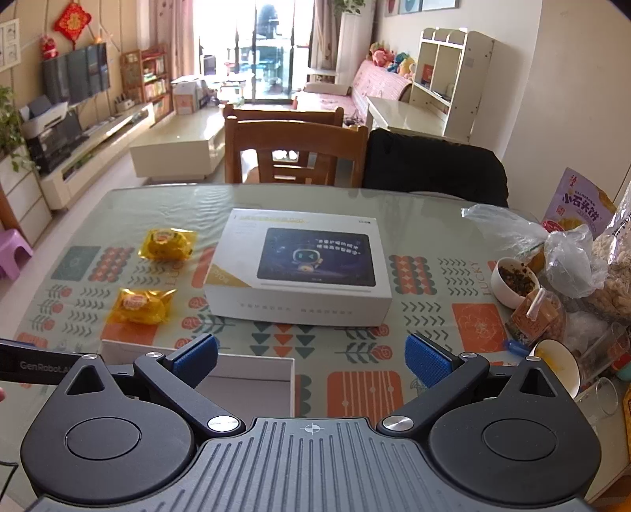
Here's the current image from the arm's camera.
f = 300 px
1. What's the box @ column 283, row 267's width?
about 24.5 centimetres
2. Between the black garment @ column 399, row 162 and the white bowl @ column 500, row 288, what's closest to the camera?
the white bowl
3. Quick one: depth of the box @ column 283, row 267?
about 39.8 centimetres
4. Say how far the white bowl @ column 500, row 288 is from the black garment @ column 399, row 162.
about 44.8 centimetres
